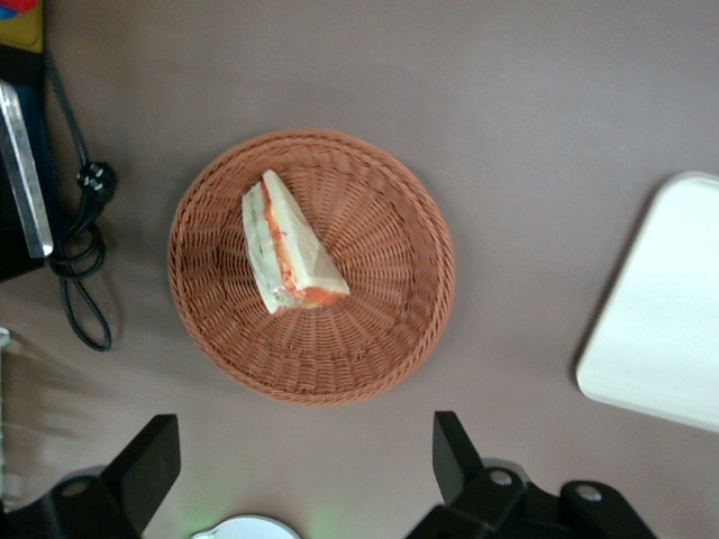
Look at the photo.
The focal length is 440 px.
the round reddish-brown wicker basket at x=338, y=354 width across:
289mm
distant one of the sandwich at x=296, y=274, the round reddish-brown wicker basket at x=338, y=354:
the round reddish-brown wicker basket
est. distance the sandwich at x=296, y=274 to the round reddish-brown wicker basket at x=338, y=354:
169mm
